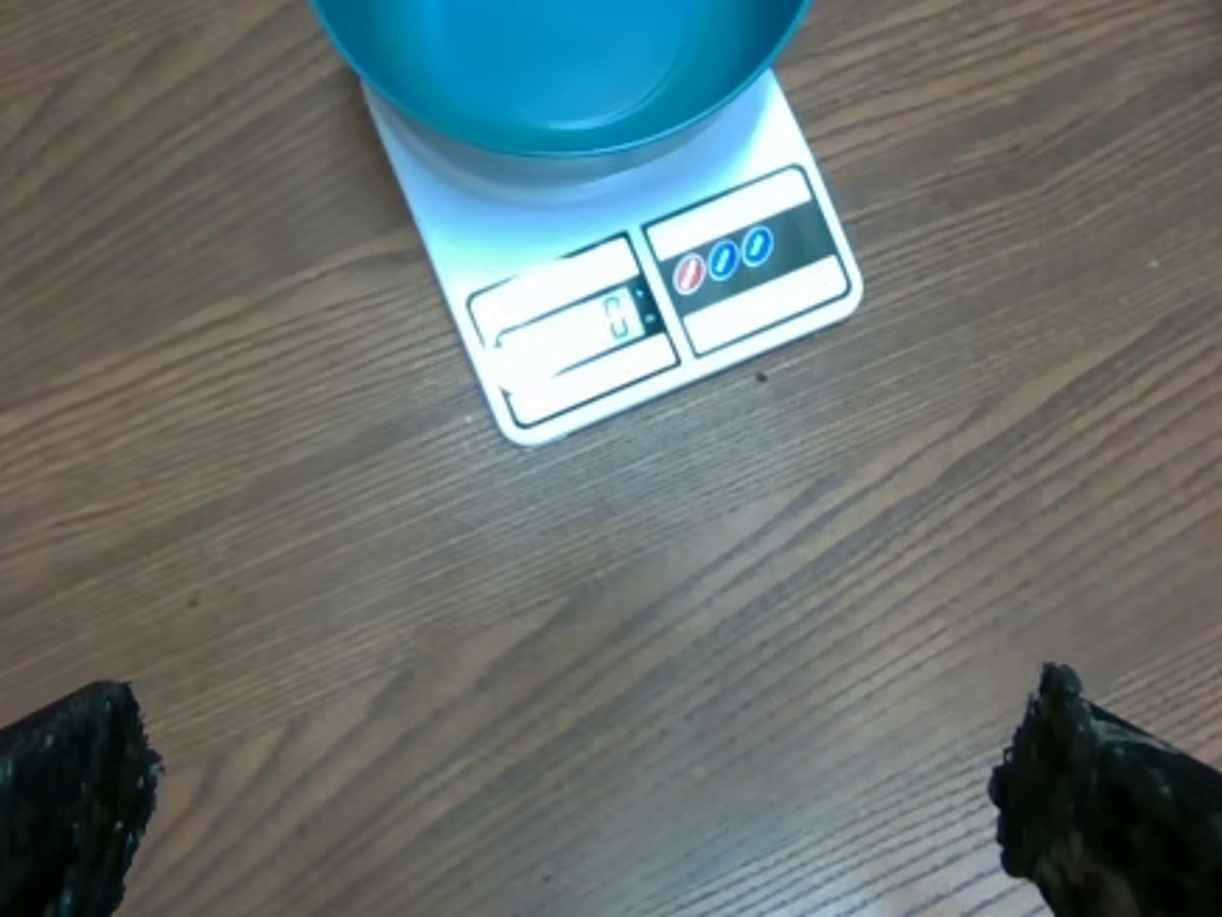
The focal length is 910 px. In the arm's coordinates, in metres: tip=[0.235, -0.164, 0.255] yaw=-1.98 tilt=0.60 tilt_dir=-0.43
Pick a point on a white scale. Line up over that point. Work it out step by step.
White scale: pixel (640, 273)
Going straight down, the gripper lands at: (584, 599)
Gap right in the image ≈ 0.019 m
Gap up in the image ≈ 0.124 m
Image right, in the arm's axes = (cos(yaw), sin(yaw)) = (cos(-1.98), sin(-1.98)) = (-0.398, -0.917)
Image up, in the arm's axes = (-sin(yaw), cos(yaw)) = (0.917, -0.398)
Move = gap right * image right + gap up * image up = 0.019 * (-0.398, -0.917) + 0.124 * (0.917, -0.398) = (0.106, -0.067) m
Goal = tip + move = (0.235, -0.164) + (0.106, -0.067) = (0.341, -0.231) m
Distance to move = sqrt(0.106^2 + (-0.067)^2) = 0.125 m
Lined up before moving (within 0.02 m)? 0.125 >= 0.02, so no
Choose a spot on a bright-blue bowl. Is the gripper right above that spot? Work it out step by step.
Bright-blue bowl: pixel (559, 29)
Going straight down, the gripper lands at: (584, 599)
Gap right in the image ≈ -0.013 m
Gap up in the image ≈ 0.213 m
Image right, in the arm's axes = (cos(yaw), sin(yaw)) = (cos(-1.98), sin(-1.98)) = (-0.398, -0.917)
Image up, in the arm's axes = (-sin(yaw), cos(yaw)) = (0.917, -0.398)
Move = gap right * image right + gap up * image up = -0.013 * (-0.398, -0.917) + 0.213 * (0.917, -0.398) = (0.200, -0.073) m
Goal = tip + move = (0.235, -0.164) + (0.200, -0.073) = (0.435, -0.237) m
Distance to move = sqrt(0.200^2 + (-0.073)^2) = 0.213 m
Lined up (within 0.02 m)? 0.213 >= 0.02, so no
